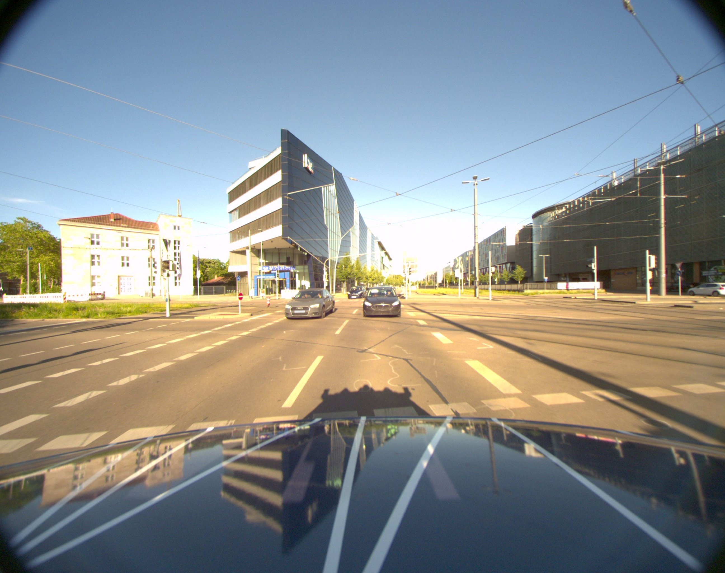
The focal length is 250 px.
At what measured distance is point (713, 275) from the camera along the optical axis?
3664cm

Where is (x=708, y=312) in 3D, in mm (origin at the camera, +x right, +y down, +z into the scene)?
(16828, 1155, 12447)

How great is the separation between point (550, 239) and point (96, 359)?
97475 mm

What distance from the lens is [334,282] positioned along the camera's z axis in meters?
51.2

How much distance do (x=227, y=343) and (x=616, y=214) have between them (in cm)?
7428

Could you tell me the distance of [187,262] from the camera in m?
50.6

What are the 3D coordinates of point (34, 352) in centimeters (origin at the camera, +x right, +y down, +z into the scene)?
(-980, 189, 756)

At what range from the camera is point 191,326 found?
11.3 m

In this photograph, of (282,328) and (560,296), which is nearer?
(282,328)

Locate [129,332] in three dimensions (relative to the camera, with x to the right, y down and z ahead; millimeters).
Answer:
(-9580, 1764, 10414)

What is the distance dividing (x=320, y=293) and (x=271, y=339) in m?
5.39

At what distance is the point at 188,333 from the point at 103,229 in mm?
51943

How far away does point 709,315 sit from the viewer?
11524mm

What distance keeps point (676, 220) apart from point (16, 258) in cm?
12010

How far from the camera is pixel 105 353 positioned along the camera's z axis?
23.2 ft

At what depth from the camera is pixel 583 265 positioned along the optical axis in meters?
65.0

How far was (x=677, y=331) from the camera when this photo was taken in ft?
27.1

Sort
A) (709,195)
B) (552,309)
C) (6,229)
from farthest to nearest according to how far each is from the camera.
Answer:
(6,229) → (709,195) → (552,309)

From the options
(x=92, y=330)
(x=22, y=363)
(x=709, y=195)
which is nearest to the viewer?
(x=22, y=363)

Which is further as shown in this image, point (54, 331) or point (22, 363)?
point (54, 331)

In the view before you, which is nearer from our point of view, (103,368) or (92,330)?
(103,368)

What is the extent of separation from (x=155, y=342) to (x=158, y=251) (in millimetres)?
52533

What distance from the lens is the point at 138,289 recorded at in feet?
153
